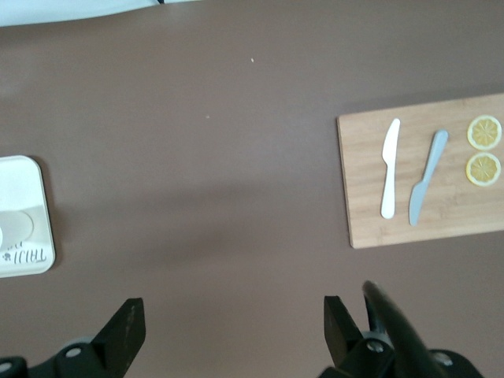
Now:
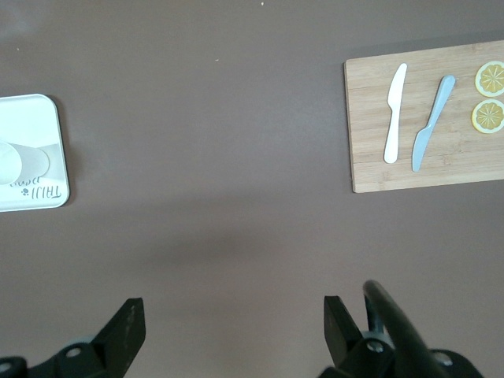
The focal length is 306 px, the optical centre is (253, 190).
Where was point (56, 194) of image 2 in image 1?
[40, 258]
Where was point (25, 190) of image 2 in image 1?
[7, 255]
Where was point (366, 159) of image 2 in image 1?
[363, 214]
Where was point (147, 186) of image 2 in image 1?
[138, 247]
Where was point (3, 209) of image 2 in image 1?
out of view
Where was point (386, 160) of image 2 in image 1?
[383, 215]
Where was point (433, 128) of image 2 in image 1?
[429, 182]
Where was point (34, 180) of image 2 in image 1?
[16, 245]
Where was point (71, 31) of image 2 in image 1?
[55, 91]
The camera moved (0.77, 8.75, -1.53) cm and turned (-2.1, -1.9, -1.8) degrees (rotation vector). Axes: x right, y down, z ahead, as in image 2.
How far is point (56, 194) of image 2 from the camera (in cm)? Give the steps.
Match in image 1: (40, 258)
Lens distortion: small
With the camera's turn undone = (40, 258) rotated by (2.1, 1.9, 1.8) degrees = (54, 239)
Parallax in y = 239 - 194 = 45 px
Pixels from centre = 239 - 190 = 49 px
Depth = (focal length * move down - pixels from centre * move ahead) / parallax = (306 * 8.75 - 49 * (-1.53)) / 45 = (2677.5 - (-74.97)) / 45 = 2752.47 / 45 = 61.2 cm
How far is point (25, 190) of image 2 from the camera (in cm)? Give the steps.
Match in image 1: (7, 255)
Lens distortion: small
With the camera's turn undone = (7, 255) rotated by (2.1, 1.9, 1.8) degrees = (23, 235)
Parallax in y = 235 - 190 = 45 px
Pixels from centre = 235 - 190 = 45 px
Depth = (focal length * move down - pixels from centre * move ahead) / parallax = (306 * 8.75 - 45 * (-1.53)) / 45 = (2677.5 - (-68.85)) / 45 = 2746.35 / 45 = 61.0 cm
